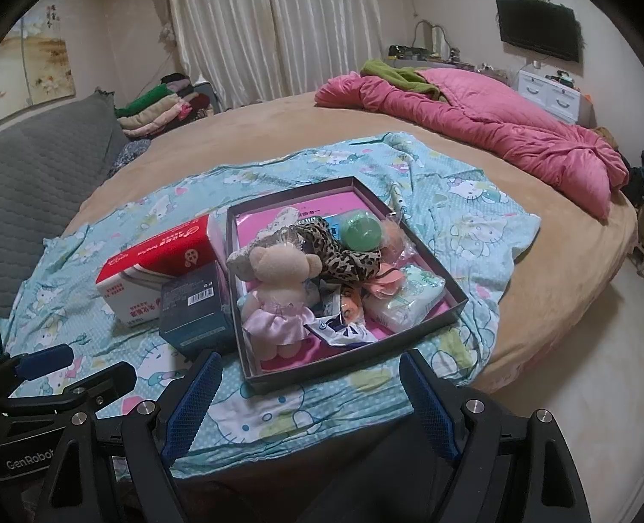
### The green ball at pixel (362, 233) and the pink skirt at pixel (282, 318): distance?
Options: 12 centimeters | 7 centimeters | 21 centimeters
12 centimeters

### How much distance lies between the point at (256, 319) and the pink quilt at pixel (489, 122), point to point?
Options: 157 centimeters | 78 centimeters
78 centimeters

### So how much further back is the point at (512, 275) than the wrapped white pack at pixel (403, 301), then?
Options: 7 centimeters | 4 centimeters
4 centimeters

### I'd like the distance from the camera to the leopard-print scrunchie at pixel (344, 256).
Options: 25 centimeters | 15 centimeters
25 centimeters

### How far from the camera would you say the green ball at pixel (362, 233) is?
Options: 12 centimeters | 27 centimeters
27 centimeters

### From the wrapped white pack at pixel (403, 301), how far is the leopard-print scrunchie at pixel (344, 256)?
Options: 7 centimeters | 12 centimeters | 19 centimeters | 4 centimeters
7 centimeters

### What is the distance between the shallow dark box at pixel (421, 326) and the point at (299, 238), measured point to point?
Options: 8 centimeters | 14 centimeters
14 centimeters

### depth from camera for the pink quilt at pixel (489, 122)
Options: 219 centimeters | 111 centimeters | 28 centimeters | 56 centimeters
56 centimeters

